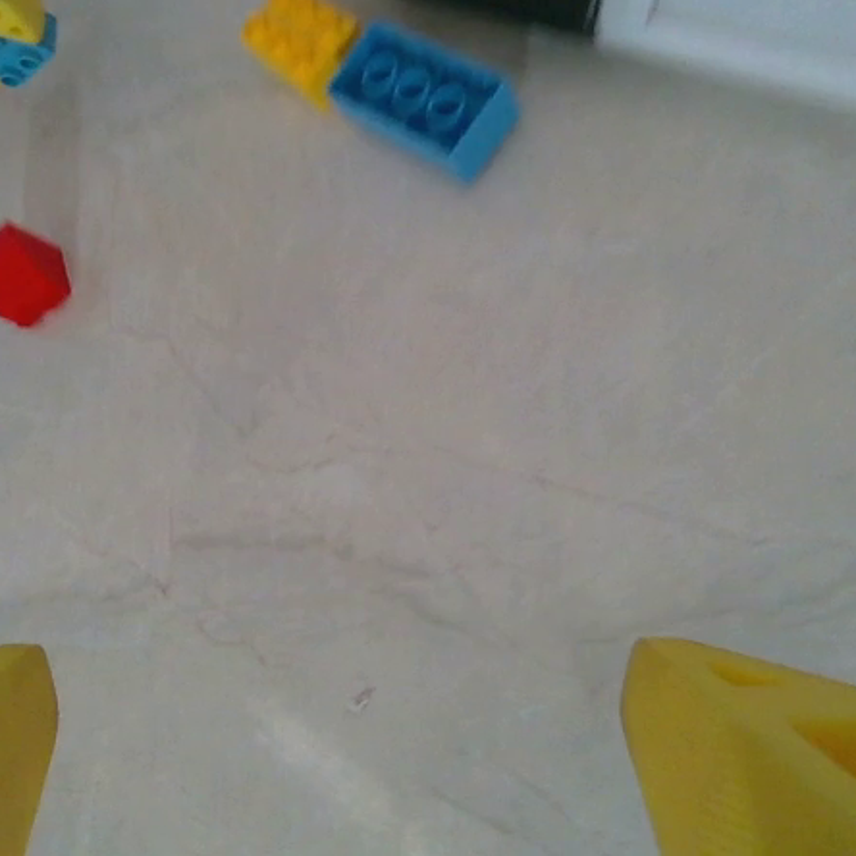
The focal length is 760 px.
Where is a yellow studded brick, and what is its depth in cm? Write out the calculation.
Location: (301, 31)
Edge pixels: (280, 75), (324, 1)
Apparent size = sqrt((324 - 280)^2 + (75 - 1)^2) = 86 px
Physical size: about 3.3 cm
Depth = focal length * physical size / apparent size = 760 * 3.3 / 86 = 29.2 cm
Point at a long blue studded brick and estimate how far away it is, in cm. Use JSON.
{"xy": [425, 95], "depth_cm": 26.0}
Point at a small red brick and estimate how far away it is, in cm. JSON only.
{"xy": [18, 274], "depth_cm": 34.4}
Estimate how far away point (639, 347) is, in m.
0.230
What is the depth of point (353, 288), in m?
0.282
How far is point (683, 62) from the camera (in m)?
0.216
